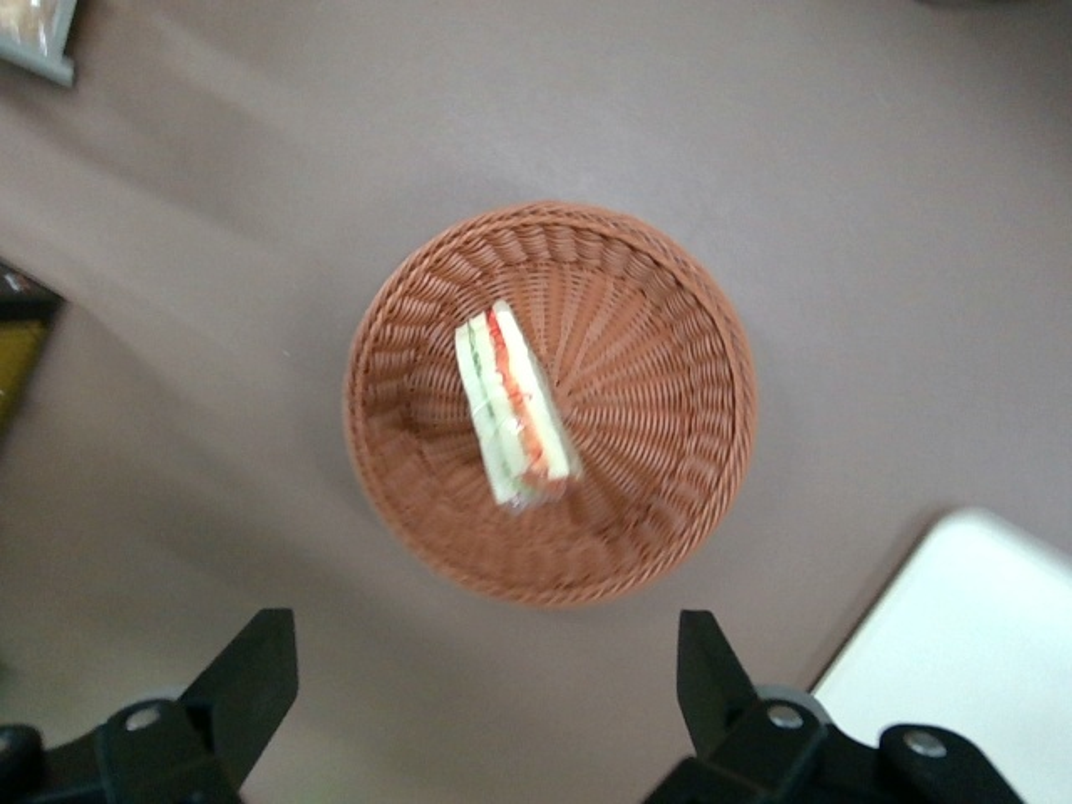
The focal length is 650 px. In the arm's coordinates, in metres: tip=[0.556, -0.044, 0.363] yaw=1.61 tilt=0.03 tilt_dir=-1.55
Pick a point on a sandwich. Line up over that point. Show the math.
Sandwich: at (515, 404)
Spot straight below the gripper: (530, 429)
Gap right in the image ≈ -0.010 m
Gap up in the image ≈ 0.013 m
Image right, in the arm's axes = (cos(yaw), sin(yaw)) = (cos(1.61), sin(1.61)) = (-0.039, 0.999)
Image up, in the arm's axes = (-sin(yaw), cos(yaw)) = (-0.999, -0.039)
Move = gap right × image right + gap up × image up = -0.010 × (-0.039, 0.999) + 0.013 × (-0.999, -0.039) = (-0.013, -0.010) m
New position = tip + move = (0.556, -0.044) + (-0.013, -0.010) = (0.543, -0.054) m
Distance to move = √((-0.013)² + (-0.010)²) = 0.016 m
Lined up already (within 0.02 m)? 0.016 < 0.02, so yes
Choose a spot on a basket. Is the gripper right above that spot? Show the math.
Basket: at (670, 501)
Spot straight below the gripper: (530, 429)
Gap right in the image ≈ 0.104 m
Gap up in the image ≈ -0.074 m
Image right, in the arm's axes = (cos(yaw), sin(yaw)) = (cos(1.61), sin(1.61)) = (-0.039, 0.999)
Image up, in the arm's axes = (-sin(yaw), cos(yaw)) = (-0.999, -0.039)
Move = gap right × image right + gap up × image up = 0.104 × (-0.039, 0.999) + (-0.074) × (-0.999, -0.039) = (0.070, 0.107) m
New position = tip + move = (0.556, -0.044) + (0.070, 0.107) = (0.626, 0.063) m
Distance to move = √(0.070² + 0.107²) = 0.128 m
Lined up (within 0.02 m)? 0.128 ≥ 0.02, so no
